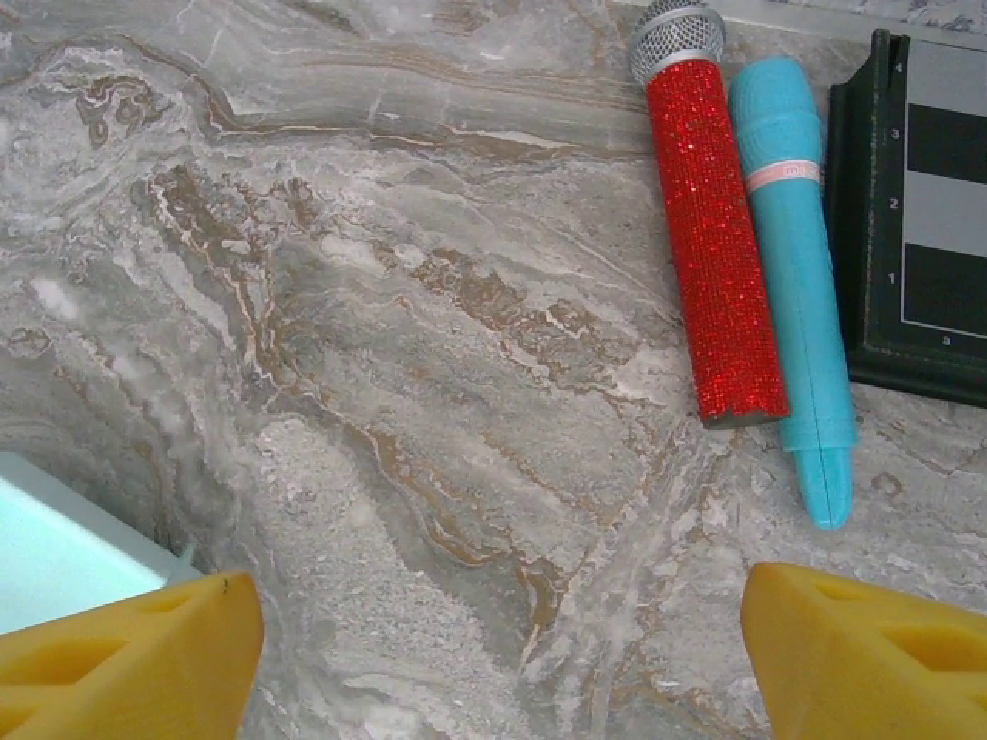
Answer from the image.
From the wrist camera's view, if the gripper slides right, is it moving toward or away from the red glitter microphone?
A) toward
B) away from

A

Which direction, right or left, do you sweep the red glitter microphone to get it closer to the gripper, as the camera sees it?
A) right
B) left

B

